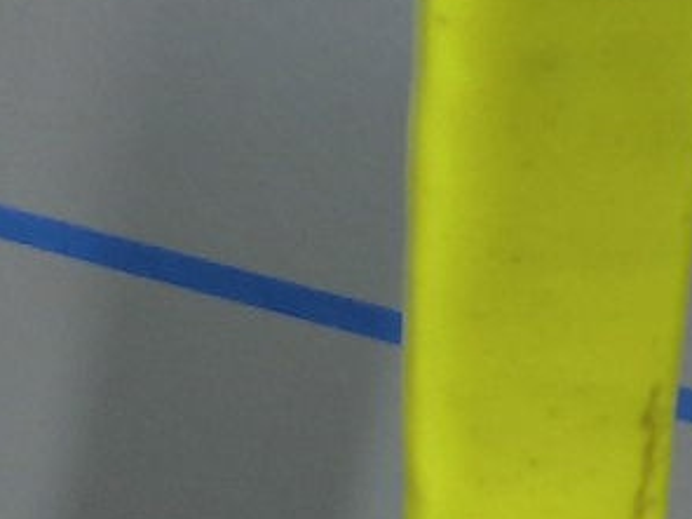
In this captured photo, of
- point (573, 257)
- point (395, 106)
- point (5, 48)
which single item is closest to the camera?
point (573, 257)

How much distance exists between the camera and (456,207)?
4.79 inches

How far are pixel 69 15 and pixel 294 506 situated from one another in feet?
0.566

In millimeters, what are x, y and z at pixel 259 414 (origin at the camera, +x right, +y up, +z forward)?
(-27, -49, 346)

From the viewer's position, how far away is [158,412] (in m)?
0.352

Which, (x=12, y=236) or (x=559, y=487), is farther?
(x=12, y=236)

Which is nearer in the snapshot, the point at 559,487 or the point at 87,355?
the point at 559,487

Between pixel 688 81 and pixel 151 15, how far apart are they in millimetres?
261

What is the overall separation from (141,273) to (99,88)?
0.200 feet

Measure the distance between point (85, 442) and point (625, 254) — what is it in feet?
0.888

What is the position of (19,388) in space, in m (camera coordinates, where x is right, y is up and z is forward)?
(-0.105, -0.042, 0.360)

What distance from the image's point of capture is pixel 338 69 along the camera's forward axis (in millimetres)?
343

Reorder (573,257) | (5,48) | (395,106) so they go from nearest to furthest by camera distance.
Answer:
(573,257), (395,106), (5,48)

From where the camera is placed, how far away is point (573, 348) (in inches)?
4.68

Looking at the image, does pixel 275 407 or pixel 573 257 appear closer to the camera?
pixel 573 257

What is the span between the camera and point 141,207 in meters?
0.354

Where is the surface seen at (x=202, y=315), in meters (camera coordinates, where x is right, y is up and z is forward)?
(-0.045, -0.018, 0.350)

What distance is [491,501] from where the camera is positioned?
126mm

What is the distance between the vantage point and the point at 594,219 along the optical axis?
0.386 ft

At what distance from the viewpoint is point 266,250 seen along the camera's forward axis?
0.346 m

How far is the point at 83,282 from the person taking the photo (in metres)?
0.357

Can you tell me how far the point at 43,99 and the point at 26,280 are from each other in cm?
5.8

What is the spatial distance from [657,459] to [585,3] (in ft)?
0.172
